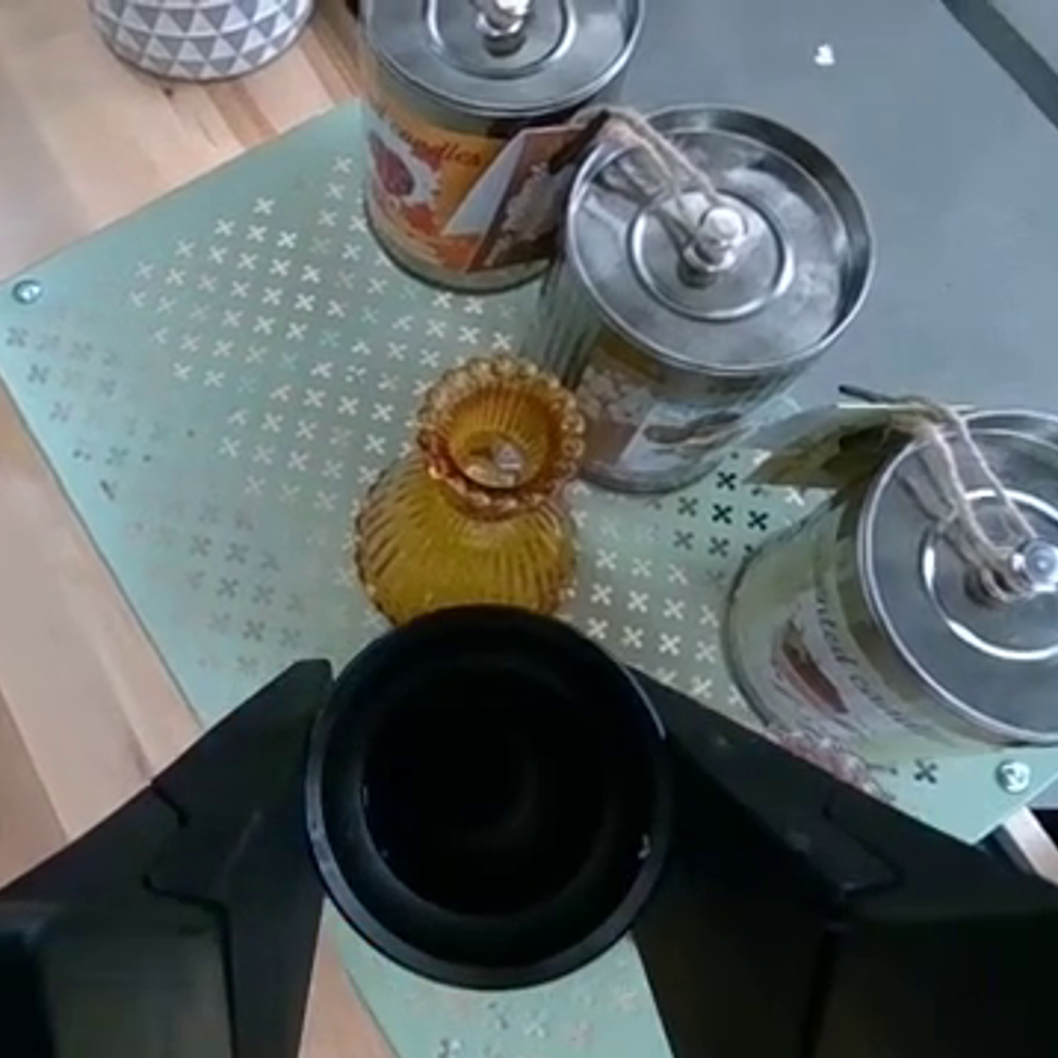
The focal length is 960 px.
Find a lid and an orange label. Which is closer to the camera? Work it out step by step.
Lid: at (752, 314), depth ≈ 23.4 cm
Orange label: at (468, 190), depth ≈ 27.2 cm
Comparison: 23.4 < 27.2
Closer: lid
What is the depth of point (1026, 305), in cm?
82.7
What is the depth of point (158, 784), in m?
0.074
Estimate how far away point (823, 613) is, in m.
0.230
